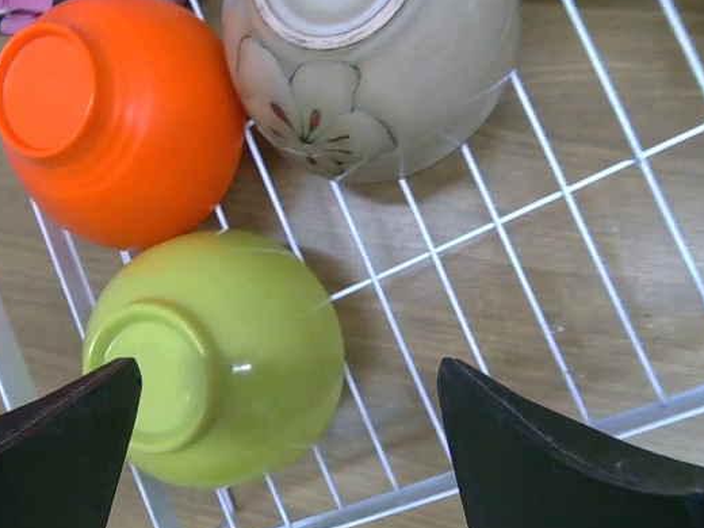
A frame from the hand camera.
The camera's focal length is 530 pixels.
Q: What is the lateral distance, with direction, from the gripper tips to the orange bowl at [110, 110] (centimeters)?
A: Left by 6.5 centimetres
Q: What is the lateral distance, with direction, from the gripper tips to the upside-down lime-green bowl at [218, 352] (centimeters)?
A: Left by 2.4 centimetres
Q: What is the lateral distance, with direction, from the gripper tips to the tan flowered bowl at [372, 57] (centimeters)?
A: Right by 2.5 centimetres
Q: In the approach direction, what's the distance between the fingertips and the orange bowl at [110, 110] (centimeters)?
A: About 9.4 centimetres
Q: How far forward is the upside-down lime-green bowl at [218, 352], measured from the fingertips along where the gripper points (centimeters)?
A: About 2.1 centimetres
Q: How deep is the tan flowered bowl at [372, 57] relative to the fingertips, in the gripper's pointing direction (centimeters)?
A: About 7.6 centimetres
